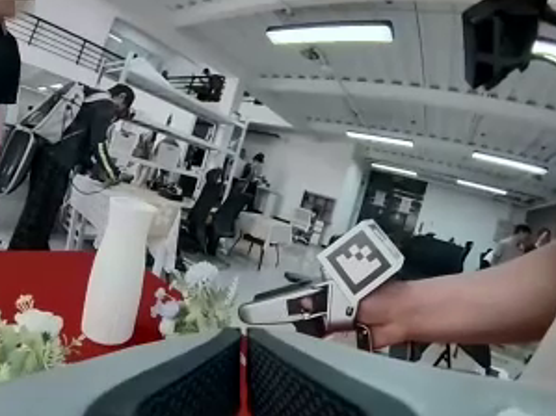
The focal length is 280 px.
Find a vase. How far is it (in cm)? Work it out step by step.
Pixel: (116, 277)
Endpoints: (93, 266), (143, 276)
Span in pixels = sqrt((143 - 93)^2 + (276 - 266)^2) = 51 px
Actual span: about 8.0 cm
Depth = focal length * actual span / span in pixels = 280 * 8.0 / 51 = 43.9 cm
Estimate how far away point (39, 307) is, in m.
0.433
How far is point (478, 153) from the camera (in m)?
3.779
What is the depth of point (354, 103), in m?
4.250
